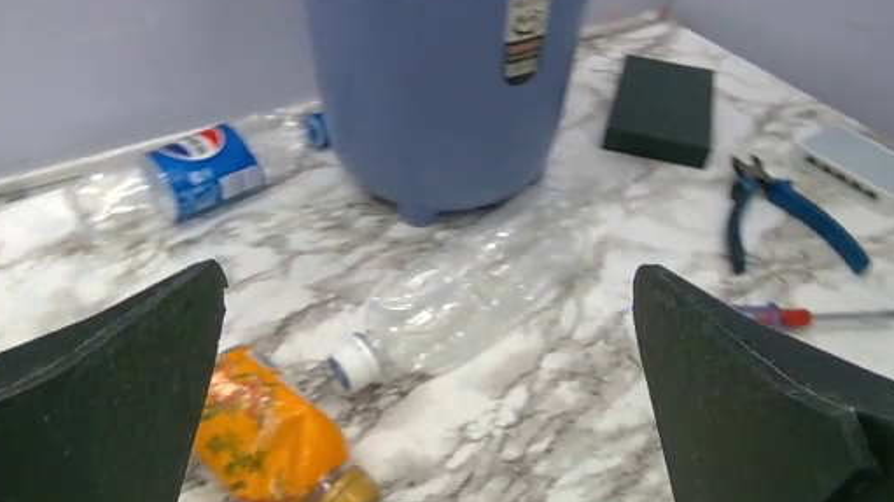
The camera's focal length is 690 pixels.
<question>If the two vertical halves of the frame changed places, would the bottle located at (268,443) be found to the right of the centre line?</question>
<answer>yes</answer>
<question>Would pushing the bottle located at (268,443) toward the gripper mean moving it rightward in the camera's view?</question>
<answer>yes</answer>
